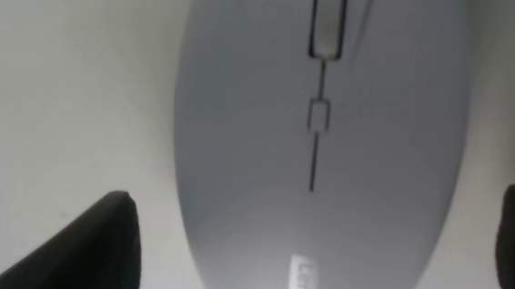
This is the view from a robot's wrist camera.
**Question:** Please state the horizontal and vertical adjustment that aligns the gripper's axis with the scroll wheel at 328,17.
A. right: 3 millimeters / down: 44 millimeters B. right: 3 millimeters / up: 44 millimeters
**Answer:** B

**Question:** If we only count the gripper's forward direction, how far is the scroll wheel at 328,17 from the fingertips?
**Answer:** 5 millimeters

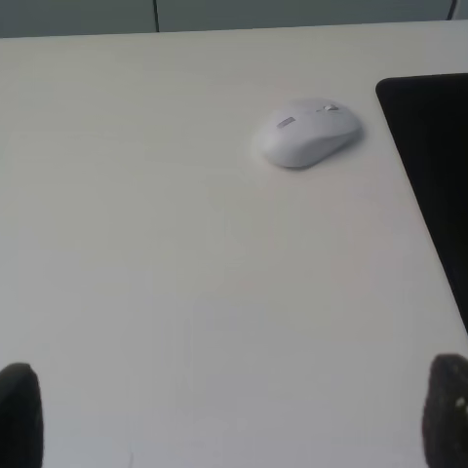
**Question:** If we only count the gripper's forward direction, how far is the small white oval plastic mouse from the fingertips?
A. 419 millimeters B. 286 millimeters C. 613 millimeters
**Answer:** A

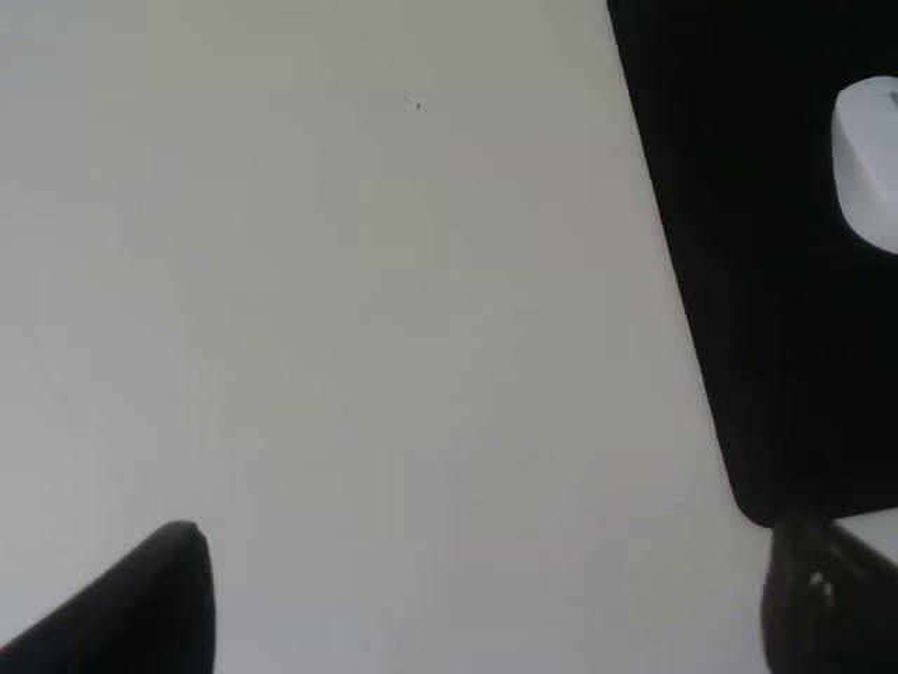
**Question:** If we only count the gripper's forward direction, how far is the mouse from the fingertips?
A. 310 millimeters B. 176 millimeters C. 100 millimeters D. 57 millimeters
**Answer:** A

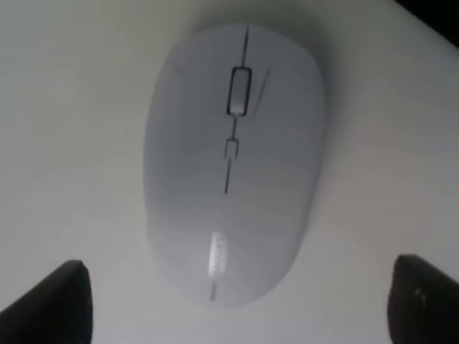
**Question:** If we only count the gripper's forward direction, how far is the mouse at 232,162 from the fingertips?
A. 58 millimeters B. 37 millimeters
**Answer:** B

